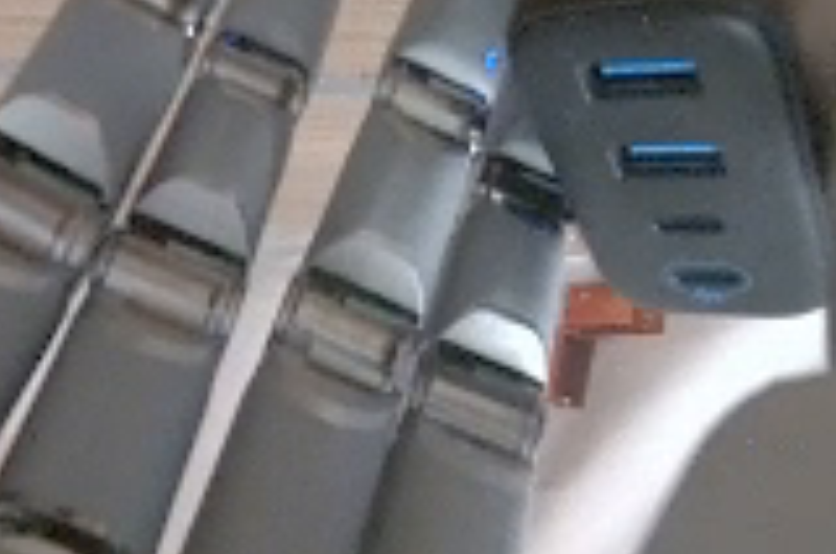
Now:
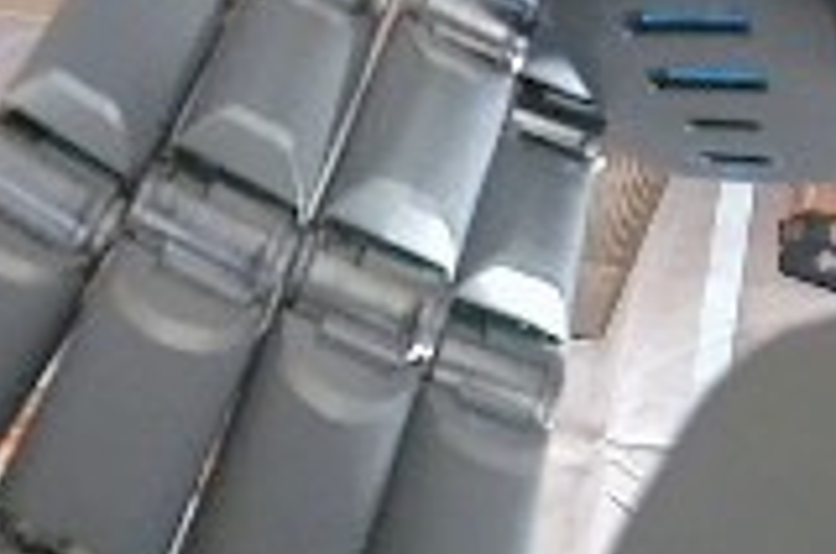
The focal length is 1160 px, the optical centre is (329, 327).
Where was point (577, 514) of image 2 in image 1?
out of view
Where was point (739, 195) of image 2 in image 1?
out of view
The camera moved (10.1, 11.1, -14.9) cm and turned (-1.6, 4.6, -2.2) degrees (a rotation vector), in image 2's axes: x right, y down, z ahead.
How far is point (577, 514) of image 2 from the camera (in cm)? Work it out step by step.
Same point in image 1: out of view, so can't triangulate
Estimated depth ≈ 66.4 cm
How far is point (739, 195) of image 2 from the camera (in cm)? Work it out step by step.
Same point in image 1: out of view, so can't triangulate
Estimated depth ≈ 65.9 cm
